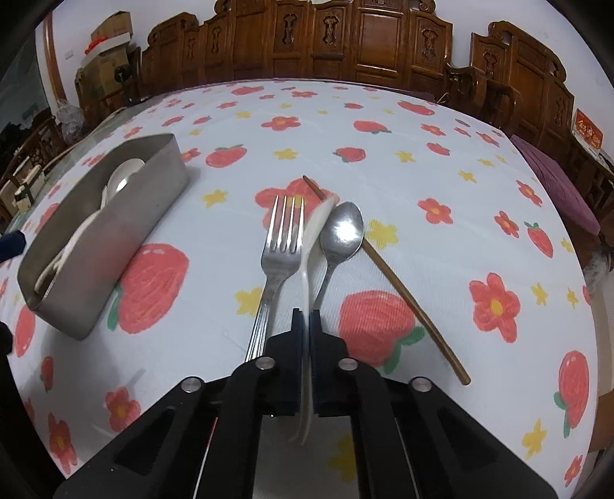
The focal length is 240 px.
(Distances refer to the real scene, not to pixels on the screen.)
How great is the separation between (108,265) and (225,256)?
101 millimetres

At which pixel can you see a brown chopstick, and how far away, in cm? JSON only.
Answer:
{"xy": [403, 291], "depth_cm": 14.0}

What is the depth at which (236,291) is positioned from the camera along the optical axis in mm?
147

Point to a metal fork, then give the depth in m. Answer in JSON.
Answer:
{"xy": [281, 260], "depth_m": 0.158}

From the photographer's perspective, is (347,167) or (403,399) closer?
(403,399)

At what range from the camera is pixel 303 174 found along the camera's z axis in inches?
8.56

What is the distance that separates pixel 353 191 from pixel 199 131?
0.274 m

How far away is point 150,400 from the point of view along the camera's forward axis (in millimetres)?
102

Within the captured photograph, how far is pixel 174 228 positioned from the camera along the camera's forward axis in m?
0.182

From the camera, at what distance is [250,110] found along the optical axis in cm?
34.5

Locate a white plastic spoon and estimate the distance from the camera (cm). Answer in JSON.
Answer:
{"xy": [318, 222], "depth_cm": 15.2}

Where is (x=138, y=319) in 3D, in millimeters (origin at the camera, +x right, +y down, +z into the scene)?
(-118, 43, 133)

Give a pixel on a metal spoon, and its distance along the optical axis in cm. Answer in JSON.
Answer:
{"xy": [341, 230], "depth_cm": 15.3}

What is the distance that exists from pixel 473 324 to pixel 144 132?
597mm

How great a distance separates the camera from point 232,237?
0.569ft

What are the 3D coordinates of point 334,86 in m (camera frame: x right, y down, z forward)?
(0.067, -0.399, 0.440)

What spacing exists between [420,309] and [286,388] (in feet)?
0.325

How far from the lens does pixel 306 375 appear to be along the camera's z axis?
0.330 ft

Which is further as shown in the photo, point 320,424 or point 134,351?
point 134,351

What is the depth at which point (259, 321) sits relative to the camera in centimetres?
13.4

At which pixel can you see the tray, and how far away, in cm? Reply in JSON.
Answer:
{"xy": [114, 238], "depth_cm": 14.0}

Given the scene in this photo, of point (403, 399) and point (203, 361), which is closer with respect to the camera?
point (403, 399)
